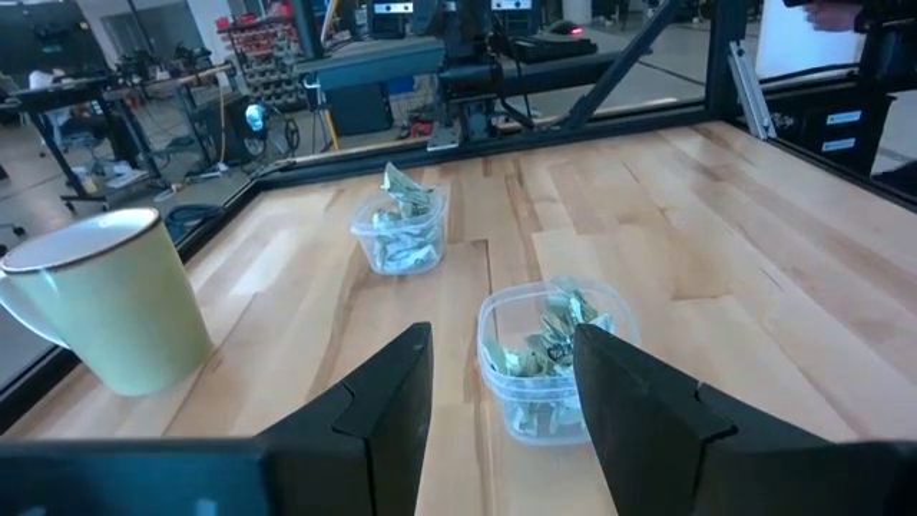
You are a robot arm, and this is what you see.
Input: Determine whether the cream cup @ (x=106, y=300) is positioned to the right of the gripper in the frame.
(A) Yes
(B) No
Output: (B)
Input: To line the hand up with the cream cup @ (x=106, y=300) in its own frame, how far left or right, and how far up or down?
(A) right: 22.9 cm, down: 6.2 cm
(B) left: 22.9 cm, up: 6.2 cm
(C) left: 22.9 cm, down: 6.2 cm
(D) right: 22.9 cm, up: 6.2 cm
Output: (C)
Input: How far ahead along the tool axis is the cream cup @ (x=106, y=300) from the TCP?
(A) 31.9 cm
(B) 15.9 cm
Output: (B)
